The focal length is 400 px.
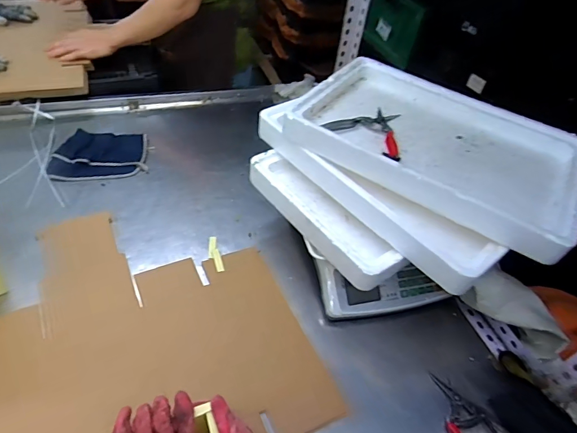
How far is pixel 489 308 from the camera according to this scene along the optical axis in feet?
2.037

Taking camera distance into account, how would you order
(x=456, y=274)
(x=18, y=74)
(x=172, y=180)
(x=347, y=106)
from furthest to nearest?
(x=18, y=74) → (x=172, y=180) → (x=347, y=106) → (x=456, y=274)

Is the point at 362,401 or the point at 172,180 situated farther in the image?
the point at 172,180

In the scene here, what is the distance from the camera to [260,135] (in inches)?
29.14

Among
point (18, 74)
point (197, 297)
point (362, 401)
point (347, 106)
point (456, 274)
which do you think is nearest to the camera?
point (456, 274)

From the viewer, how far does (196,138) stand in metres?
0.977

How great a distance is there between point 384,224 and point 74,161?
642 millimetres

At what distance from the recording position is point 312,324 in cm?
65.2

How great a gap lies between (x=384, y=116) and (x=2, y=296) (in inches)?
27.82

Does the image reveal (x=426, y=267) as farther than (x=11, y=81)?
No

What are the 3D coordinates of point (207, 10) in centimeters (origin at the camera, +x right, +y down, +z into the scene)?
(-22.3, -56.5, 109.0)

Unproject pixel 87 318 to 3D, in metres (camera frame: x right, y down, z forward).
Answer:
(-0.313, 0.157, 0.612)

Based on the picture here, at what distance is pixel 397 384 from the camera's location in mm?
602

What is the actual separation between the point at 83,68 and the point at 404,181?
2.757 ft

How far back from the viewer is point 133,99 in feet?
3.384

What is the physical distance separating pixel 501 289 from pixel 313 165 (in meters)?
0.333

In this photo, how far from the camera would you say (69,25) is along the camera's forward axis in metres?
1.140

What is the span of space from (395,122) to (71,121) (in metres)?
0.732

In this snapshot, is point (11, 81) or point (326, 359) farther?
point (11, 81)

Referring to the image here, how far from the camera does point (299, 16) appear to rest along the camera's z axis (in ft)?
8.738

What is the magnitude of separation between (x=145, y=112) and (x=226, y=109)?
0.209m

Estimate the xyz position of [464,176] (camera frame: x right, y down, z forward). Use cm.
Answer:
(27.6, -6.3, 64.8)

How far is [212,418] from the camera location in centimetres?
43.1
